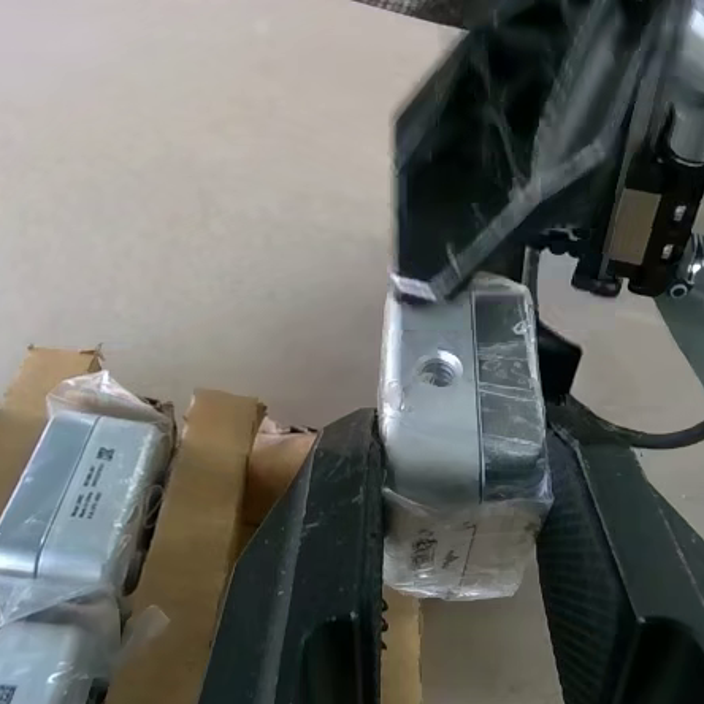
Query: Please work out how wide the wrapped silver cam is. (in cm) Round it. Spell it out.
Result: Two centimetres.
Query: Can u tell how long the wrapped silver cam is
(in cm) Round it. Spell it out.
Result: Five centimetres.
